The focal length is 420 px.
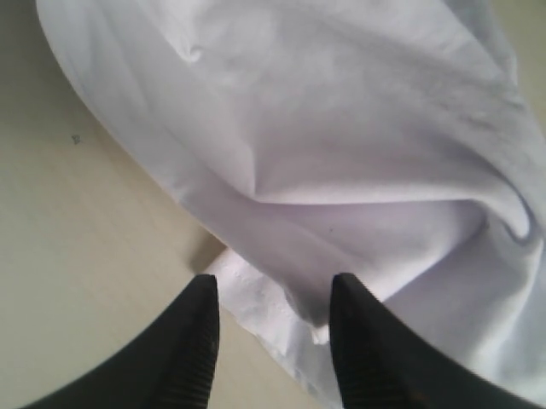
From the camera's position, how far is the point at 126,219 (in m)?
0.18

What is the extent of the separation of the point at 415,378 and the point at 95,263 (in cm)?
14.7

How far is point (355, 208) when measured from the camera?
18.7cm

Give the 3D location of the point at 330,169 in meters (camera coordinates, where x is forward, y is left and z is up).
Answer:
(0.189, -0.026, 0.008)

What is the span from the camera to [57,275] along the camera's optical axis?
178 mm

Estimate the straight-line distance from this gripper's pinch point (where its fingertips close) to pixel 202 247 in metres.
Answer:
0.07

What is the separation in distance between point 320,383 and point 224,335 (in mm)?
44

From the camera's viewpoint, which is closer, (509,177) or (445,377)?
(445,377)

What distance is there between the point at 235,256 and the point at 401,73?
0.12 m

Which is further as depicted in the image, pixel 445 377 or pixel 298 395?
pixel 298 395

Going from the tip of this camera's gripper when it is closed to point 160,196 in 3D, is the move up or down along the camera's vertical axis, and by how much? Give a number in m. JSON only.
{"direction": "up", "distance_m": 0.030}

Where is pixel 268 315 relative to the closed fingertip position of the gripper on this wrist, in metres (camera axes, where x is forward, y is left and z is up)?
(0.057, 0.003, -0.020)

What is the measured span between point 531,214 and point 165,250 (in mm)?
166

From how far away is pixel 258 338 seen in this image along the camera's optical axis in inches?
6.91

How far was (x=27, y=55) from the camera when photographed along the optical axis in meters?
0.19

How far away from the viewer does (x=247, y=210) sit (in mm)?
186

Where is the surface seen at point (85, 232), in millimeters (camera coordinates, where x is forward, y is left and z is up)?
(181, 80, -19)

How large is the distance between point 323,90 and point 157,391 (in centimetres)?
15.9

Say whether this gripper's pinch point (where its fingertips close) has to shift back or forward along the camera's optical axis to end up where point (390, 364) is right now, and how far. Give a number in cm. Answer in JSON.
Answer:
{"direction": "back", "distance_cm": 4.7}

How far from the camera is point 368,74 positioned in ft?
0.65

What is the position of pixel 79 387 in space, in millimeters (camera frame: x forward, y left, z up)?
(66, 30, -31)

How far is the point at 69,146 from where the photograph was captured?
18.7 cm

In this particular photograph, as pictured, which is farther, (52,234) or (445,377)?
(52,234)

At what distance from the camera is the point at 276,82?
19.6 centimetres
